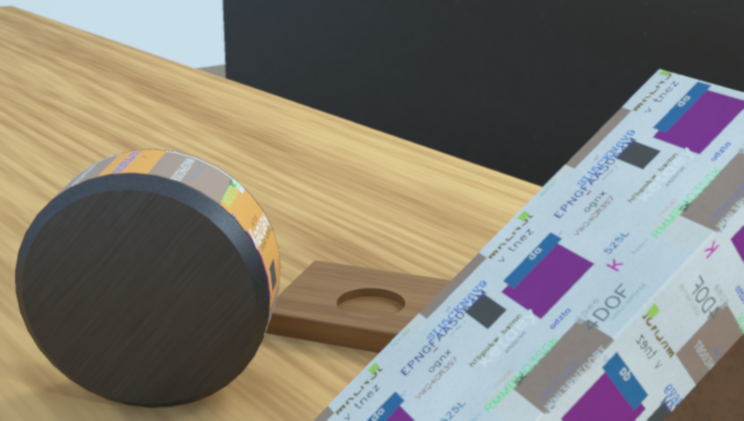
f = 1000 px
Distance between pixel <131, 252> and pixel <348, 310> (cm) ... 11.2
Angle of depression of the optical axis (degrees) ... 20
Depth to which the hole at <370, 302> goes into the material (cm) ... 0.4
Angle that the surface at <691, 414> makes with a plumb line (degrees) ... 0
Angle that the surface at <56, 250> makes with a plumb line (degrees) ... 0
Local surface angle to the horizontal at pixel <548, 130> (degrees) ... 90
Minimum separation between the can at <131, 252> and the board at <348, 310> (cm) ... 2.8
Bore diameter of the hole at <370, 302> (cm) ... 2.8
